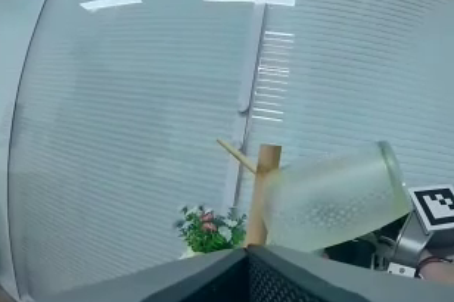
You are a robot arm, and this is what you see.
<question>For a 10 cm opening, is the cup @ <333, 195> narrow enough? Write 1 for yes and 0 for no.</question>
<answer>1</answer>
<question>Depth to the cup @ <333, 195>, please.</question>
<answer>Looks like 13.7 cm.</answer>
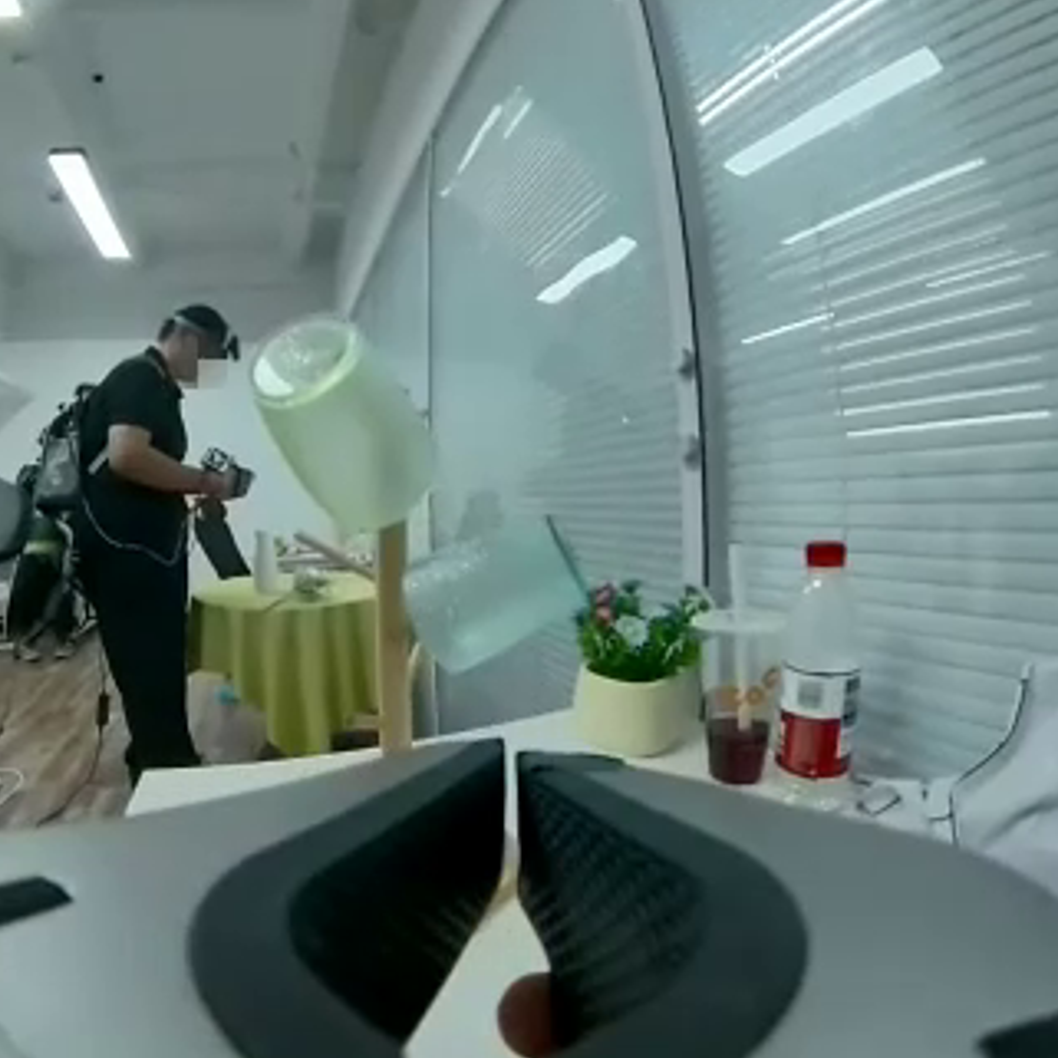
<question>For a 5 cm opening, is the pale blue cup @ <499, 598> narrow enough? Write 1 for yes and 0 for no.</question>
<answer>0</answer>
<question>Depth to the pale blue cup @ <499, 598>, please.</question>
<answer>Looks like 29.0 cm.</answer>
